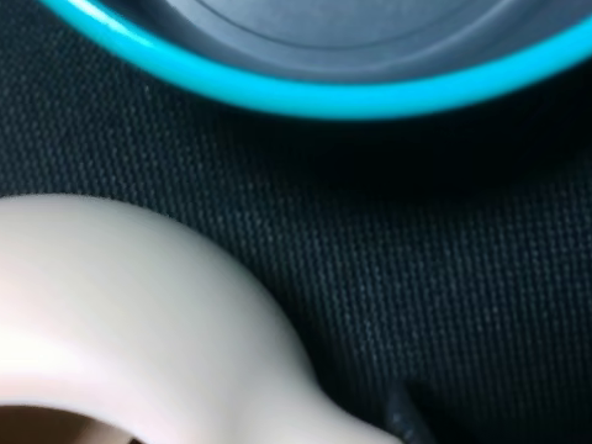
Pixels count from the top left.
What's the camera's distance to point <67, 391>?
0.088 m
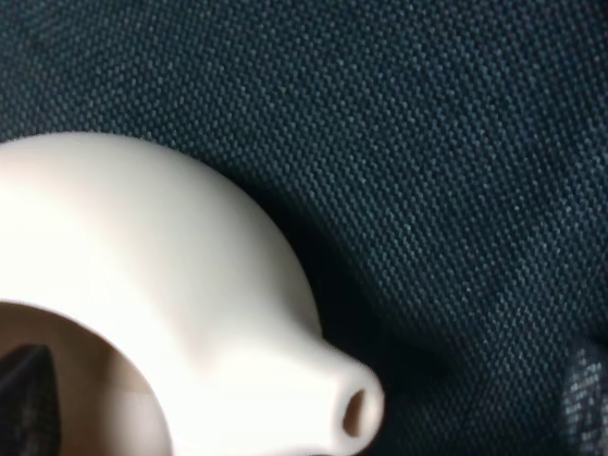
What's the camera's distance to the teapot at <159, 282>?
0.097 m
